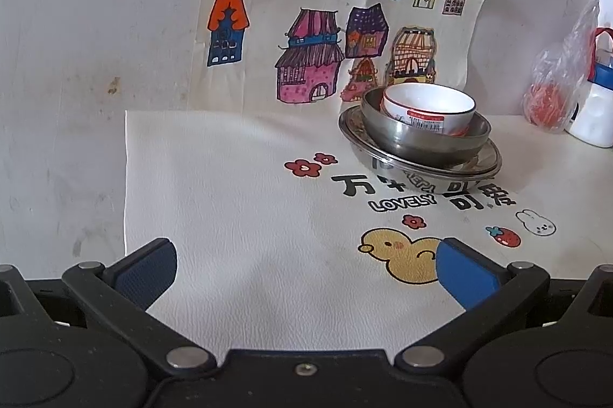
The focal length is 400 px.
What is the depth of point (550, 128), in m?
0.56
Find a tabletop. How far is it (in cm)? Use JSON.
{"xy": [248, 205], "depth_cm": 29.2}
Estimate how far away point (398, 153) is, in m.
0.34
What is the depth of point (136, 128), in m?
0.37
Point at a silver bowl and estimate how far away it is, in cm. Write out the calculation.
Position in the image: (426, 138)
Edge pixels: (362, 116), (482, 147)
Size in the image = sqrt((482 - 362)^2 + (147 - 116)^2) = 124 px
Physical size ≈ 11.1 cm
Distance = focal length * physical size / size in the image = 400 * 11.1 / 124 = 35.8 cm
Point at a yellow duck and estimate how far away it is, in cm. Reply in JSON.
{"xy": [401, 253], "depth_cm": 26.4}
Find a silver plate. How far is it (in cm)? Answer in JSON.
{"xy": [420, 163], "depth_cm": 33.3}
